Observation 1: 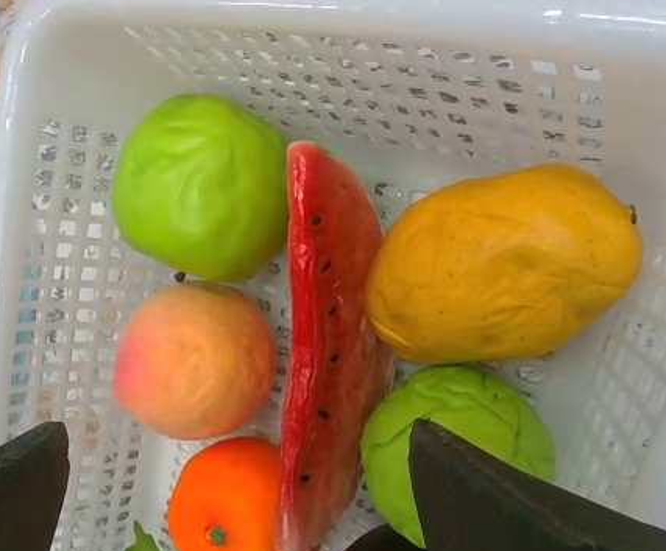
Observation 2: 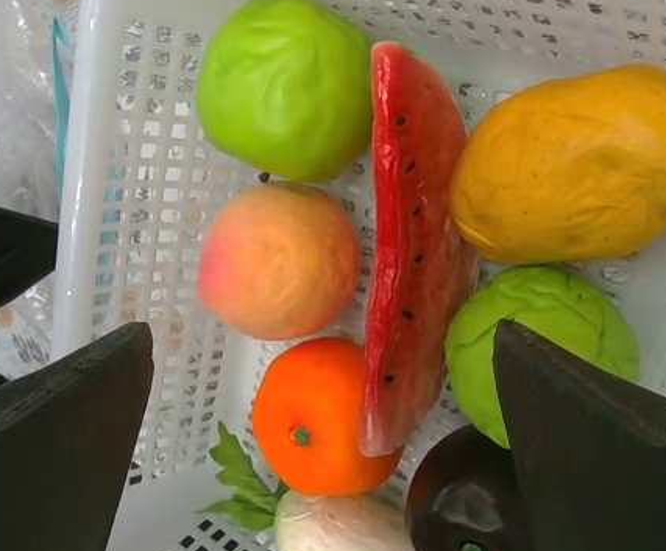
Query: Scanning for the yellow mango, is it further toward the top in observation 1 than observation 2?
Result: No
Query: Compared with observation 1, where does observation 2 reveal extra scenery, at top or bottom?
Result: Bottom
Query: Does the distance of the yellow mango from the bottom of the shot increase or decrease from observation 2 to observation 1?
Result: Decrease
